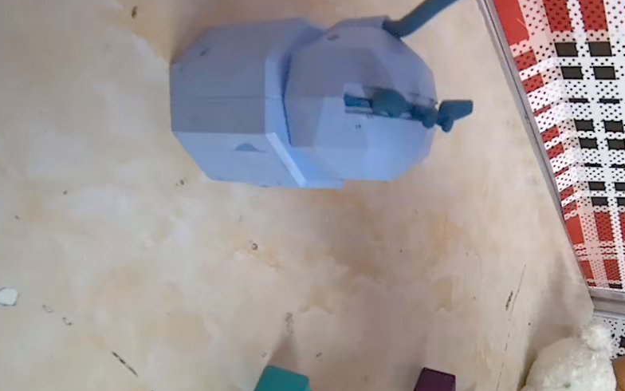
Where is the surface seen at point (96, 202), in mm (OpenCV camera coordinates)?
(-73, 4, 217)

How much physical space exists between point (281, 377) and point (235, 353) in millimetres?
25

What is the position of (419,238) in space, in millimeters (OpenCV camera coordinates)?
(79, 29, 381)

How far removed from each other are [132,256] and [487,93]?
1.081ft

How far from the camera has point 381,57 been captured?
18.5 cm

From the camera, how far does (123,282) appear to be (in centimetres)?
22.5

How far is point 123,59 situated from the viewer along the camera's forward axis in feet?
0.736

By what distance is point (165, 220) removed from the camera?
237mm

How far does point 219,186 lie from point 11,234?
3.14 inches

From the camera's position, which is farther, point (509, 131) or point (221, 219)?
point (509, 131)

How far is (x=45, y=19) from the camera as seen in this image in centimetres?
20.6

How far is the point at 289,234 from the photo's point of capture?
28.8cm

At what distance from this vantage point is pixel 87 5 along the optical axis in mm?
215

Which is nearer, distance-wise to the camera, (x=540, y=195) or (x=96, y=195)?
(x=96, y=195)

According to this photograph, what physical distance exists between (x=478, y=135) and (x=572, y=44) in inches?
6.15

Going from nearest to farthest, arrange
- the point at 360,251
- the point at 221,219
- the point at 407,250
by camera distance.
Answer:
the point at 221,219, the point at 360,251, the point at 407,250

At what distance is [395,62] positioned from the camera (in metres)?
0.186

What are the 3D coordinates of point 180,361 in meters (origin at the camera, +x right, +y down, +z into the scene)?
(-0.053, 0.067, 0.243)

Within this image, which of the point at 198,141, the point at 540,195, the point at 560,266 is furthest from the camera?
the point at 560,266

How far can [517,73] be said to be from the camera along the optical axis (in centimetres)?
54.4

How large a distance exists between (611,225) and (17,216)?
0.723m

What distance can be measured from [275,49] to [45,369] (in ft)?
0.423
